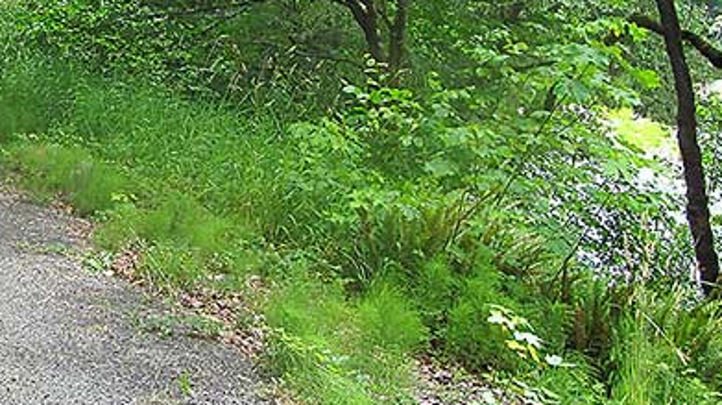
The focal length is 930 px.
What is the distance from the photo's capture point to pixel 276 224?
6818 mm

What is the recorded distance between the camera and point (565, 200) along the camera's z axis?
237 inches

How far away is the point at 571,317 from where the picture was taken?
5.57 m

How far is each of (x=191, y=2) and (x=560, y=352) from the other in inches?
257

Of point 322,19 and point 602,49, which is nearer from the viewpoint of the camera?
point 602,49

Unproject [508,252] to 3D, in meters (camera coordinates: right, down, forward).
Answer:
(0.94, 0.31, 6.10)

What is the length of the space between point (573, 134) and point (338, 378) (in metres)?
2.36

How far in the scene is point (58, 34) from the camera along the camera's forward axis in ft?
35.2

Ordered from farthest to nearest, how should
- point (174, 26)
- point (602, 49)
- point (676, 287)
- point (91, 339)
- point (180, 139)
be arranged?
point (174, 26), point (180, 139), point (676, 287), point (602, 49), point (91, 339)

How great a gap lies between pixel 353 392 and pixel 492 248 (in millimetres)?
2193

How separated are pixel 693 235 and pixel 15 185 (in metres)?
5.66

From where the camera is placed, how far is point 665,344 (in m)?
5.27

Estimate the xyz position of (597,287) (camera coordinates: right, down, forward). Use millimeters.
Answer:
(1405, 500, 5745)

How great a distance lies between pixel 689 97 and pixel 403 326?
3.71m

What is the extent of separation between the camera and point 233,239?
20.9 ft

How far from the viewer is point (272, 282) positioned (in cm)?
571

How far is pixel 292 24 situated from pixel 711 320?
633 cm

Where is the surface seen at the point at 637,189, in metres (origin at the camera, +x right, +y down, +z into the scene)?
(2.06, -0.11, 7.15)

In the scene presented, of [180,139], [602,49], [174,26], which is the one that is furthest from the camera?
[174,26]

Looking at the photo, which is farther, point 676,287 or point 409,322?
point 676,287

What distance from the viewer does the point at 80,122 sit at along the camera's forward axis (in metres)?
9.00

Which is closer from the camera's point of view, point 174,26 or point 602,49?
point 602,49

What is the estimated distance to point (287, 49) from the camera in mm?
10705
